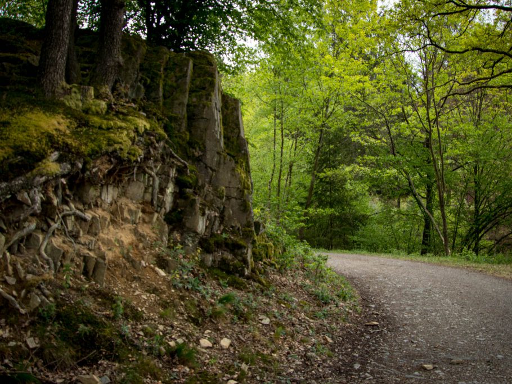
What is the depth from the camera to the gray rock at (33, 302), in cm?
346.7
